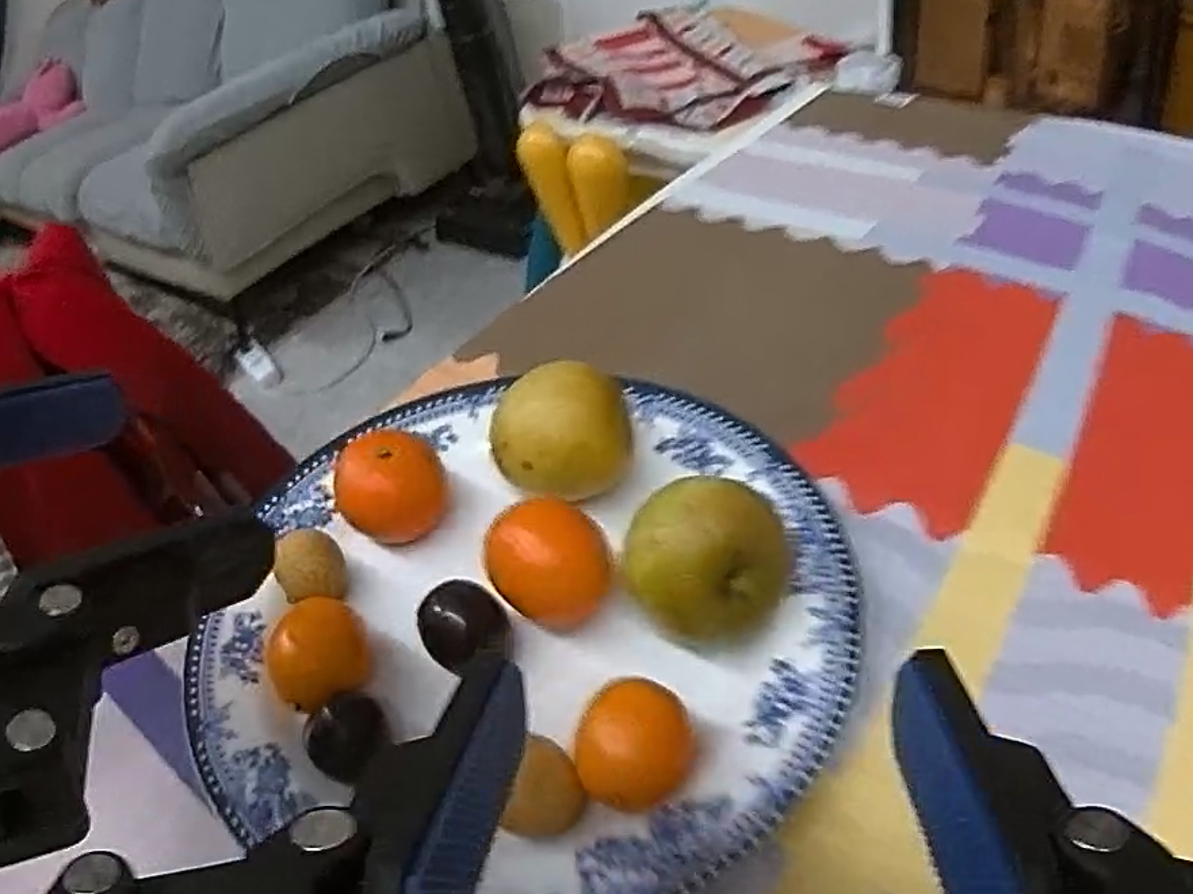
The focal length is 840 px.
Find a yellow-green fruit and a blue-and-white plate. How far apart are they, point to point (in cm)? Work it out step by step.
Yellow-green fruit: at (564, 436), depth ~ 26.6 cm
Blue-and-white plate: at (767, 699), depth ~ 22.5 cm
Difference across the image ~ 9.7 cm
Depth difference = 26.6 - 22.5 = 4.1 cm
Total distance = sqrt(difference across the image**2 + depth difference**2) = sqrt(9.7**2 + 4.1**2) = 10.5 cm
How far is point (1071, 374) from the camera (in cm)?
34.1
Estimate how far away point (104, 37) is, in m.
2.38
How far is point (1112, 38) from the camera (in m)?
1.07
